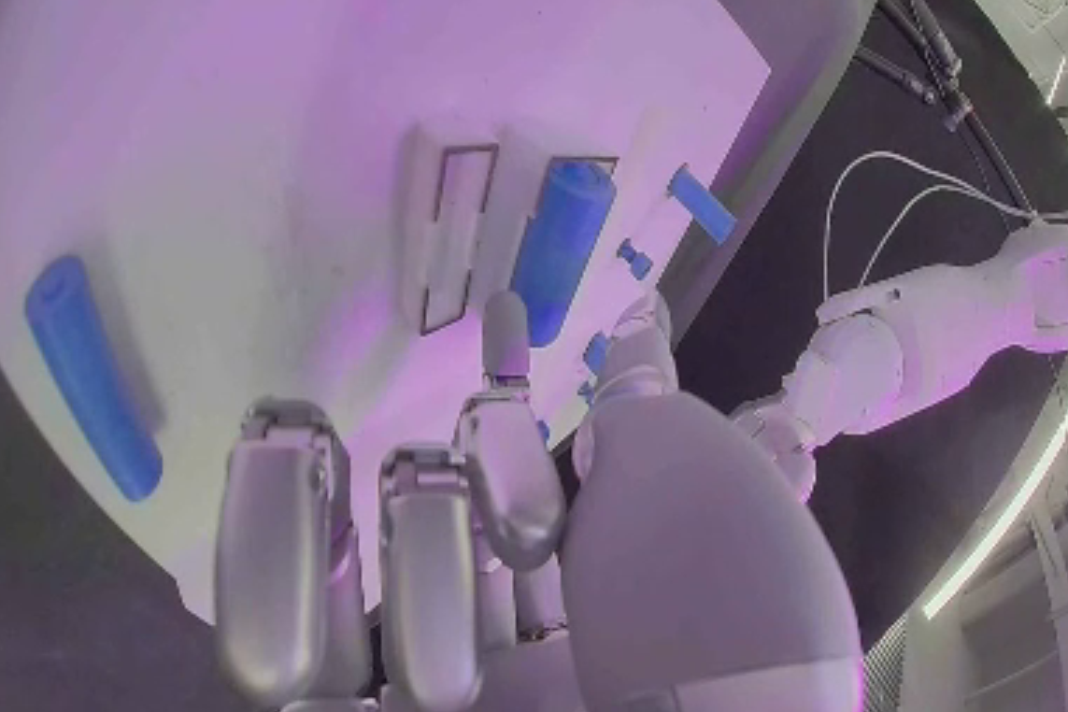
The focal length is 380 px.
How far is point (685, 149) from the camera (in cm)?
20.4
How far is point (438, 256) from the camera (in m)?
0.107
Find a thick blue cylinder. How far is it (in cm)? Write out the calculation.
Position in the image: (559, 245)
Endpoints: (525, 239), (585, 263)
Size in the image = √((585 - 525)² + (263 - 239)²) = 65 px
Actual size ≈ 2.2 cm
Depth = focal length · actual size / size in the image = 380 · 2.2 / 65 = 12.9 cm
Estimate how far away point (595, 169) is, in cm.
12.0
